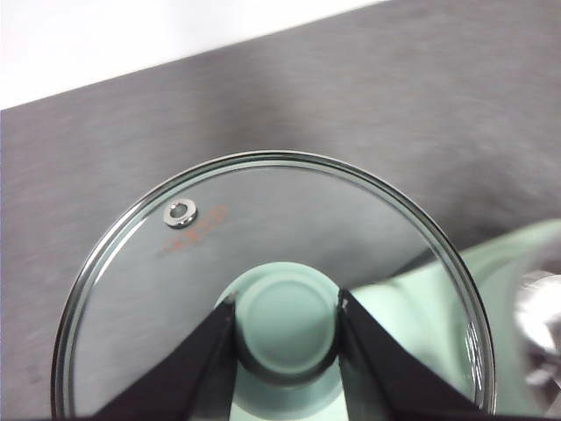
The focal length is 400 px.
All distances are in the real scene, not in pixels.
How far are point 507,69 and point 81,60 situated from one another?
467 mm

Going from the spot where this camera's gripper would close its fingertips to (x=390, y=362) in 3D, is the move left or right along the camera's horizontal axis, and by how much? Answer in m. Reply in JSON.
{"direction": "right", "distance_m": 0.020}

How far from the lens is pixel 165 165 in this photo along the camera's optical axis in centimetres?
40.6

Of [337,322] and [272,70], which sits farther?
[272,70]

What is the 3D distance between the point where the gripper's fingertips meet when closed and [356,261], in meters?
0.24

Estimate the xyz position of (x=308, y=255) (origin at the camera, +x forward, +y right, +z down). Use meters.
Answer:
(0.369, 0.020, 0.042)

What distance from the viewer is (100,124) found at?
1.384ft

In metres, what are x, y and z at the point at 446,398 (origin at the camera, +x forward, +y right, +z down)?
(0.070, 0.028, 0.033)

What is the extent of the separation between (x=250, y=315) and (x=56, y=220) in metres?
0.35

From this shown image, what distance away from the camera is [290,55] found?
0.45m

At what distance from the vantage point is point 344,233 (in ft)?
1.19

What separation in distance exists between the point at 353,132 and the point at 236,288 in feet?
1.09

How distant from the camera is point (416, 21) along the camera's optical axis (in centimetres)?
47.0

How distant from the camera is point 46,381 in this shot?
1.103ft

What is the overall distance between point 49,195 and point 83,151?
0.06 meters

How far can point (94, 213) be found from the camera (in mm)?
389

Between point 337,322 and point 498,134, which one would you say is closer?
point 337,322

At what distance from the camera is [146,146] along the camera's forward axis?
413mm

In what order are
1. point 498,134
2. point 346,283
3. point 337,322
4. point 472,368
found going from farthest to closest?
1. point 498,134
2. point 346,283
3. point 472,368
4. point 337,322

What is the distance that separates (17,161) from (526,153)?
0.52 meters

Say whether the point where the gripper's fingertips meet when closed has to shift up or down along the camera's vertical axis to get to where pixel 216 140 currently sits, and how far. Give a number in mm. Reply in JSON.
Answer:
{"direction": "up", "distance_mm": 103}

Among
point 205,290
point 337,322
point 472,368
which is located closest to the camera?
point 337,322

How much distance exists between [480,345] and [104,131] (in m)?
0.40

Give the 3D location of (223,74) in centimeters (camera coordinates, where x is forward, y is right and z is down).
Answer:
(44.4, -7.0, -15.1)

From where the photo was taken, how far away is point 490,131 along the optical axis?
1.371 ft

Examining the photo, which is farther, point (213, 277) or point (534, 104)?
point (534, 104)

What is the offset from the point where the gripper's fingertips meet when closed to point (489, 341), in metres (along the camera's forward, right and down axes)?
(0.021, 0.072, 0.018)
